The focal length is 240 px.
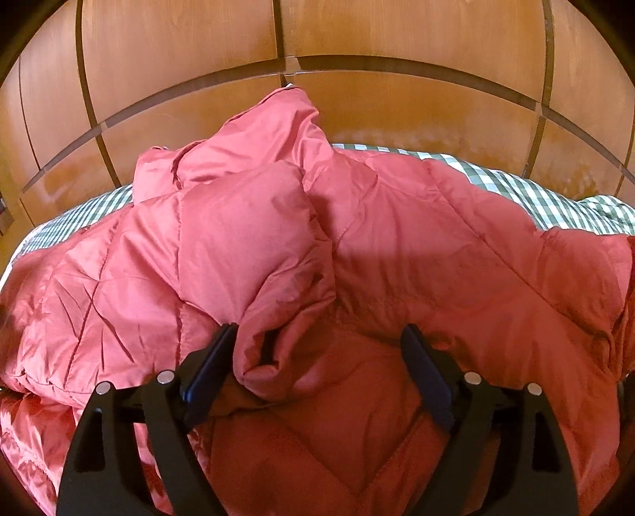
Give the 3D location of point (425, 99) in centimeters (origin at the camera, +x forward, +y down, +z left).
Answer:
(21.6, -19.9, -13.4)

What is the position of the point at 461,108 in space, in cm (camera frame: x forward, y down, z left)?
(21.2, -19.7, -18.6)

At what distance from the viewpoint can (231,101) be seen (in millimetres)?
240

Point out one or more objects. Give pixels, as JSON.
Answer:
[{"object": "red quilted puffer jacket", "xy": [356, 254]}]

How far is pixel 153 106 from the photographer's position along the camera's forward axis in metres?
0.23

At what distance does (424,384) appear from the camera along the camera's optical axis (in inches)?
3.08

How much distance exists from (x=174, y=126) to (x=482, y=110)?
0.42m

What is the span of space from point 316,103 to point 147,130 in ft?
0.84

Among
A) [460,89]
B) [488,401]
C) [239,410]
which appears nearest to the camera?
[488,401]

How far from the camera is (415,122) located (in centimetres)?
24.3

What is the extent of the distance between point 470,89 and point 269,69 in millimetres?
247

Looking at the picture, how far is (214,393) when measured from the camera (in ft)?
0.26

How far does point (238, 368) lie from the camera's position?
0.09 m

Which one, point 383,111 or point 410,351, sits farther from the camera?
point 383,111

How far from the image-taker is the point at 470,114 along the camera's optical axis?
0.706ft

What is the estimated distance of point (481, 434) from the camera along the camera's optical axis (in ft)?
0.14

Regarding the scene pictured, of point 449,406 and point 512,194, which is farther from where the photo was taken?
point 512,194

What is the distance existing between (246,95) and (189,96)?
82 mm
